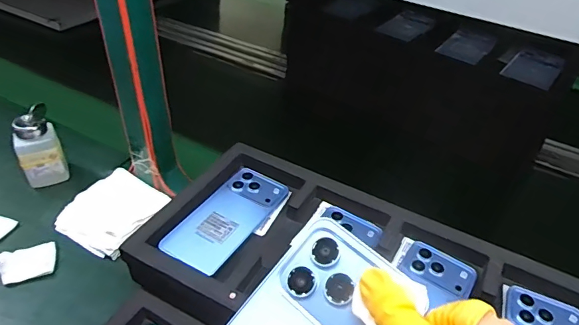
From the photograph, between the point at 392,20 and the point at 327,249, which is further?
the point at 392,20

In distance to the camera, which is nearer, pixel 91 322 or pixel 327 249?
pixel 327 249

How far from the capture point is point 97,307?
1.584ft

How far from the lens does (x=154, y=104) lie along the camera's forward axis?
54.2cm

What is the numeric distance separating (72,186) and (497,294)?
1.999 ft

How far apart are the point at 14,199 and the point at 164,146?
220mm

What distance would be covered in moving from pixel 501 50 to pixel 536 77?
0.106 m

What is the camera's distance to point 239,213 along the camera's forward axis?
1.648 ft

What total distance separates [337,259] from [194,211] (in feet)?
1.017

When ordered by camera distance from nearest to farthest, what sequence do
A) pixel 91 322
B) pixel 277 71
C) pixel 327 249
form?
pixel 327 249 < pixel 91 322 < pixel 277 71

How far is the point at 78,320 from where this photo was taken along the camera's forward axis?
0.471 metres

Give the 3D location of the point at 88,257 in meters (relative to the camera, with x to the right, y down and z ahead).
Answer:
(-0.254, 0.121, 0.535)

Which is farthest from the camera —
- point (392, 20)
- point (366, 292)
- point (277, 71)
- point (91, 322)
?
point (277, 71)

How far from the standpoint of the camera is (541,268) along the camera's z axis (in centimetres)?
44.6

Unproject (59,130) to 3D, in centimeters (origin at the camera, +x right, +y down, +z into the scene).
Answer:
(-34.3, -4.8, 63.4)

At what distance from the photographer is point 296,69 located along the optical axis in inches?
33.18

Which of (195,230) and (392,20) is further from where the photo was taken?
(392,20)

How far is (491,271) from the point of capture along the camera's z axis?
44.3cm

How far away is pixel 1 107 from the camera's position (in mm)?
810

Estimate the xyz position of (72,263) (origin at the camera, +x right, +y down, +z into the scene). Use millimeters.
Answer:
(-271, 127, 530)

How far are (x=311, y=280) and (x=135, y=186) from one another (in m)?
0.472

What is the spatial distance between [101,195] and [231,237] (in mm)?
241

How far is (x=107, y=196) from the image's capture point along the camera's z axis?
0.605m
